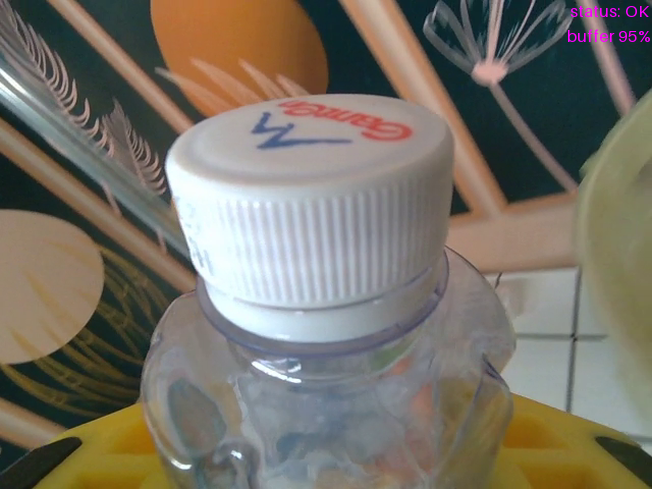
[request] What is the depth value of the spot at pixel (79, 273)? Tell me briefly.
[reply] The spot at pixel (79, 273) lies at roughly 0.724 metres from the camera.
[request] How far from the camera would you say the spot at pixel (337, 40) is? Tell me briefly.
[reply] Seen from the camera, the spot at pixel (337, 40) lies at a depth of 0.405 metres.
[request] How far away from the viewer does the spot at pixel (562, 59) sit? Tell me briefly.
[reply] In camera coordinates, the spot at pixel (562, 59) has a depth of 0.340 metres.
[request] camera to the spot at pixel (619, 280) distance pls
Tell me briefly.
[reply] In this image, the depth of the spot at pixel (619, 280) is roughly 0.164 metres.
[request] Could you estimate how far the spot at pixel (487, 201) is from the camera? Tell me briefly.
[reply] From the lens, the spot at pixel (487, 201) is about 0.487 metres away.
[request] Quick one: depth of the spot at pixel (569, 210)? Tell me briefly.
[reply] The z-distance from the camera to the spot at pixel (569, 210) is 0.449 metres.
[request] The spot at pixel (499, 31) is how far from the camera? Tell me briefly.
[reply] Measured from the camera, the spot at pixel (499, 31) is 0.342 metres away.
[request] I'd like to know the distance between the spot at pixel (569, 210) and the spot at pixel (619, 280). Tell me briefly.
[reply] distance from the spot at pixel (569, 210) to the spot at pixel (619, 280) is roughly 0.329 metres
